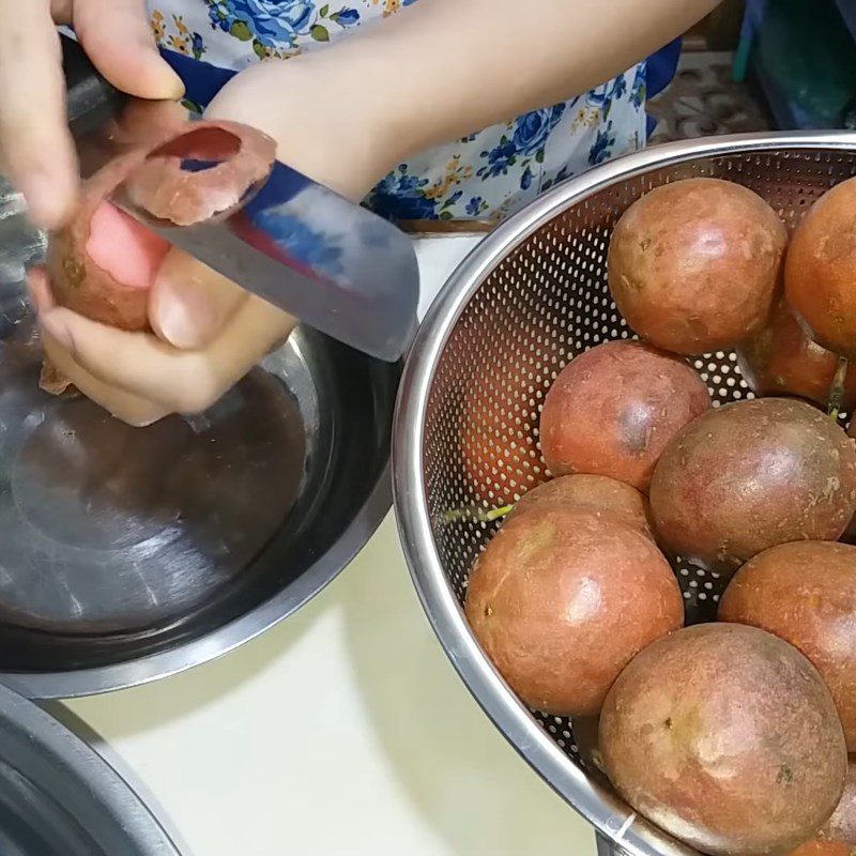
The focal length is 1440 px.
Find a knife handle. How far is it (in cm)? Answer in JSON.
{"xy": [87, 91], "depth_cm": 61.7}
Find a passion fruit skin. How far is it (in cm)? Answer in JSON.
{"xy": [568, 605], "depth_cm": 46.3}
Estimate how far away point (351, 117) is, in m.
0.551
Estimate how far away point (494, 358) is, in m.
0.551
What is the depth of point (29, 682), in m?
0.501
